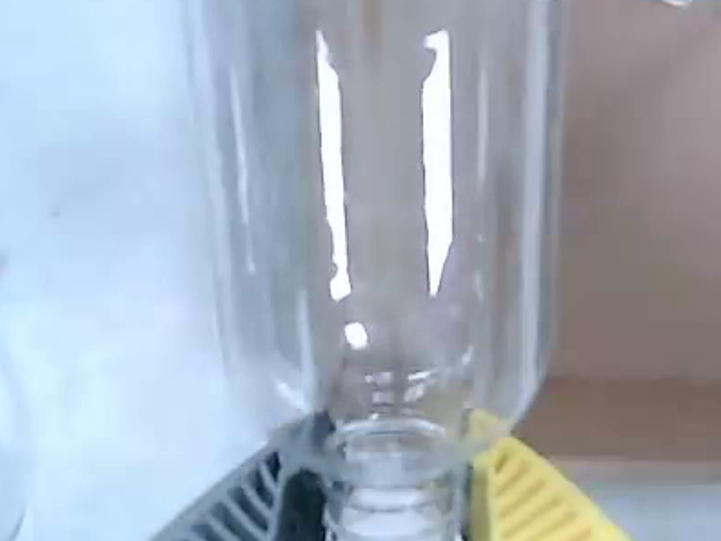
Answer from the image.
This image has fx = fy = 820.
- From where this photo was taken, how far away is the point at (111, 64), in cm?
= 22.7
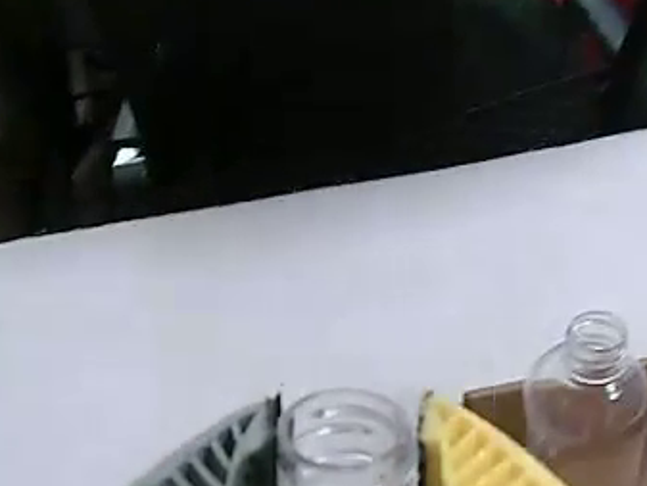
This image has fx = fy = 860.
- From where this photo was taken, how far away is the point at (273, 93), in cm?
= 71.1
